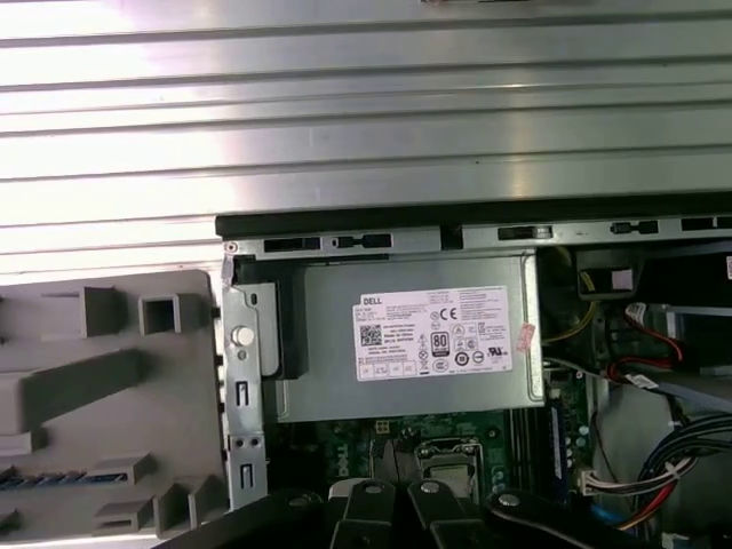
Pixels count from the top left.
- The spot at (610,440) is less than 0.7 metres from camera, true?
- yes
- How far does the spot at (240,533) lie from the point of view of this shot? Answer in m. Roughly is fine.
- 0.09 metres
- How far is the spot at (280,360) from me, looking through this camera? Answer in m. Roughly is fine.
- 0.21 metres
